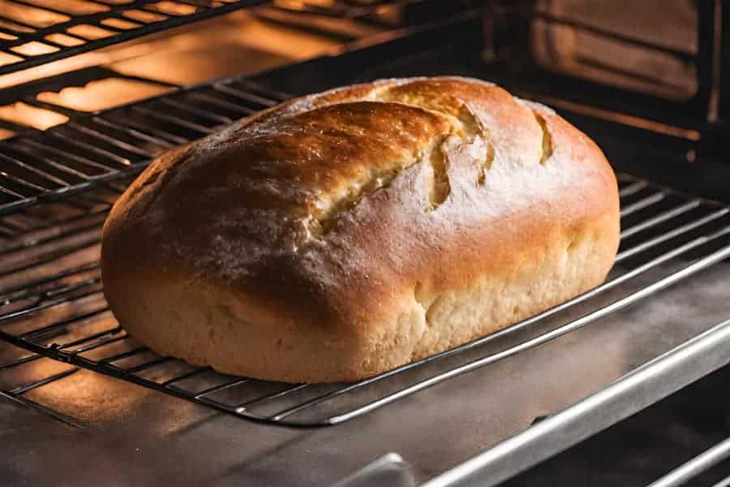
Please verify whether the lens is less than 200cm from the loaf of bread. yes
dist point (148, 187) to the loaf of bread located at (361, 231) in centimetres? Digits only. 11.5
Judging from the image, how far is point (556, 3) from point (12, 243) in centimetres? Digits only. 39.5
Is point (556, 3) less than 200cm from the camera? yes
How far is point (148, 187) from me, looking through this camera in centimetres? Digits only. 87.6
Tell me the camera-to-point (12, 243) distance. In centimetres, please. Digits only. 100.8
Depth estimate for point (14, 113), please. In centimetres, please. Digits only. 101.6
